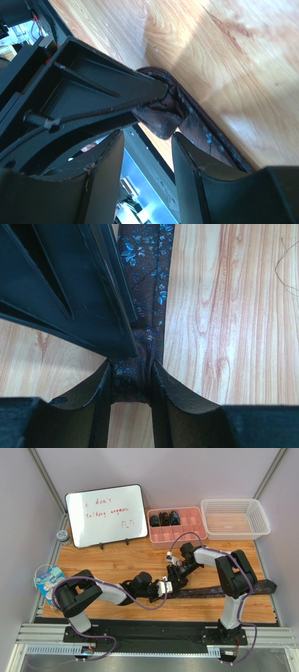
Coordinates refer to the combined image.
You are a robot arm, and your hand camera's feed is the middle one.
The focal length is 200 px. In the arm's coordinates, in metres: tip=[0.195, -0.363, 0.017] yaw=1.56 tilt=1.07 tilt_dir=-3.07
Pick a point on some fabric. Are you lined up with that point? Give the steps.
Fabric: pixel (132, 380)
Where the gripper would land if it went straight down: (132, 363)
Offset right in the picture: about 0.003 m
Offset up in the picture: about -0.012 m
Picture right, in the arm's axes = (cos(yaw), sin(yaw)) = (cos(1.56), sin(1.56)) = (0.011, 1.000)
Picture up, in the arm's axes = (-sin(yaw), cos(yaw)) = (-1.000, 0.011)
Move = offset right * picture right + offset up * picture up = 0.003 * (0.011, 1.000) + (-0.012) * (-1.000, 0.011) = (0.012, 0.003) m
New position = tip + move = (0.195, -0.363) + (0.012, 0.003) = (0.207, -0.360) m
Length of the move = sqrt(0.012^2 + 0.003^2) = 0.012 m
Lined up (within 0.02 m)? 0.012 < 0.02, so yes
